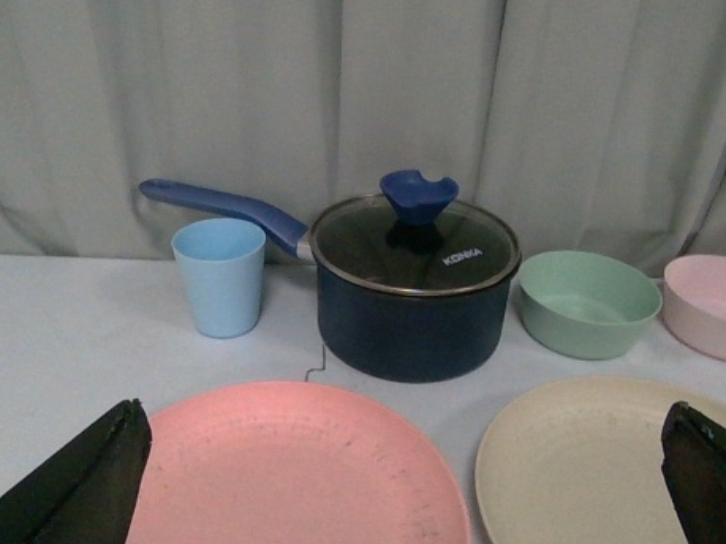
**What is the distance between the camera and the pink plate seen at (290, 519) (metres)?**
0.39 m from the camera.

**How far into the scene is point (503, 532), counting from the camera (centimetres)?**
Roughly 37 cm from the viewpoint.

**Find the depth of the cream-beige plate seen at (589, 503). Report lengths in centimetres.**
Maybe 40 cm.

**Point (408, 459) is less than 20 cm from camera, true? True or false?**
False

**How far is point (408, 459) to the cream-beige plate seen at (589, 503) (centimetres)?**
Around 12 cm.

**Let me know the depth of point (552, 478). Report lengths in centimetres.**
It's roughly 42 cm from the lens.

